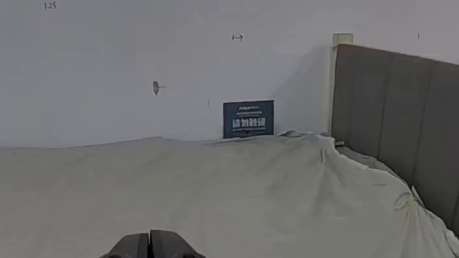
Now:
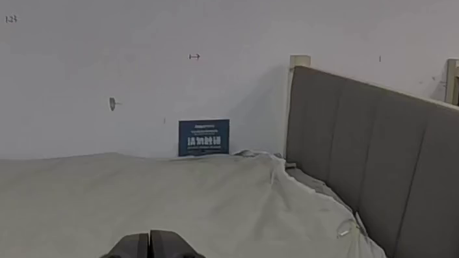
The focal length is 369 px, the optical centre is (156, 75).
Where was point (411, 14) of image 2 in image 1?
out of view
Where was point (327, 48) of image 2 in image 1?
[366, 26]
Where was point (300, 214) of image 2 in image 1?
[355, 189]
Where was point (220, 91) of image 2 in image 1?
[262, 72]
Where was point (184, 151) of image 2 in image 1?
[229, 133]
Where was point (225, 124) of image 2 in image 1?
[269, 105]
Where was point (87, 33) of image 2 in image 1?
[127, 17]
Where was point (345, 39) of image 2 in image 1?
[384, 17]
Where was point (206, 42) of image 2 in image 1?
[248, 23]
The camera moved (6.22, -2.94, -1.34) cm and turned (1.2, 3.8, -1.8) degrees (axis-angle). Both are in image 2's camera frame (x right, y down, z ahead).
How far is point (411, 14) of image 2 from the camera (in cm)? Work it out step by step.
Same point in image 1: out of view, so can't triangulate
Estimated depth ≈ 126.2 cm
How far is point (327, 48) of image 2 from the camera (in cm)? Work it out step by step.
Same point in image 1: (366, 26)
Lens distortion: too large to triangulate
Estimated depth ≈ 125.3 cm
